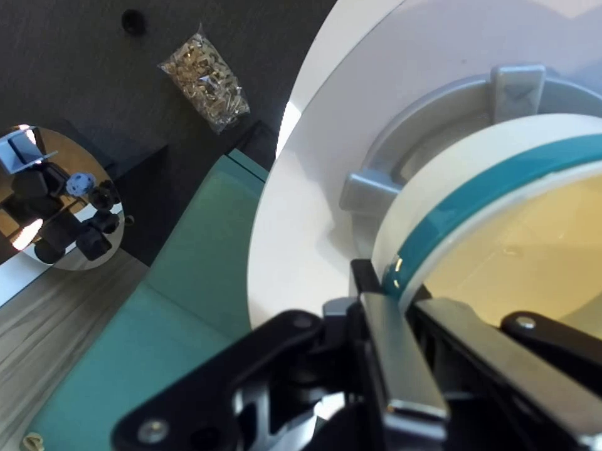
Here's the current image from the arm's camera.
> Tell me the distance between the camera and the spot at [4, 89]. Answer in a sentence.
I'd say 160.5 centimeters.
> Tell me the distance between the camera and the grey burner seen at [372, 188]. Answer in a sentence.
I'd say 20.3 centimeters.
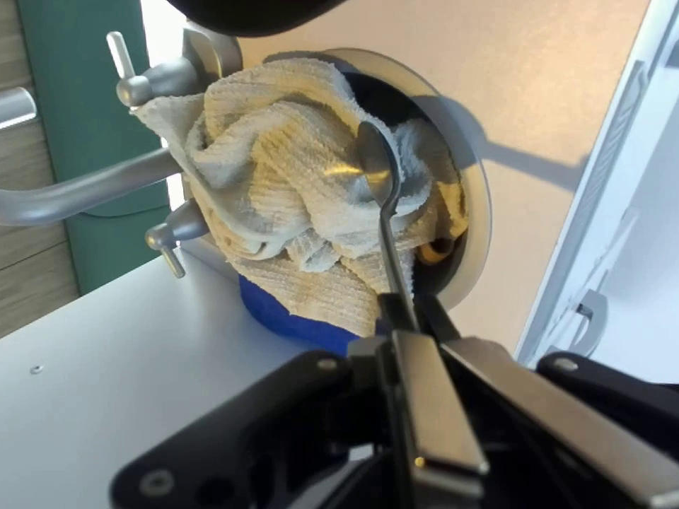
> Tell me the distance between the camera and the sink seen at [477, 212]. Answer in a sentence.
I'd say 25.5 centimeters.
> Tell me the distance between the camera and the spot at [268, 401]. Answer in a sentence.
I'd say 9.6 centimeters.
